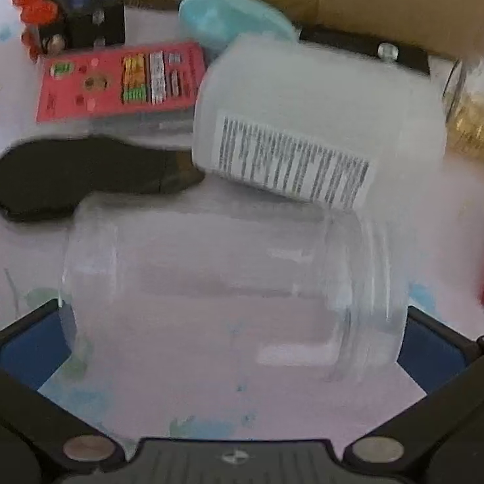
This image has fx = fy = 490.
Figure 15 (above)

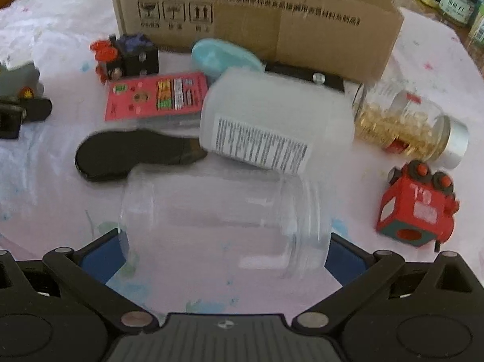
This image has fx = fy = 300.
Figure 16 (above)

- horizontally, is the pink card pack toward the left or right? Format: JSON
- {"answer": "left"}
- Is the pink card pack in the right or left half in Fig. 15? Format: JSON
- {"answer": "left"}
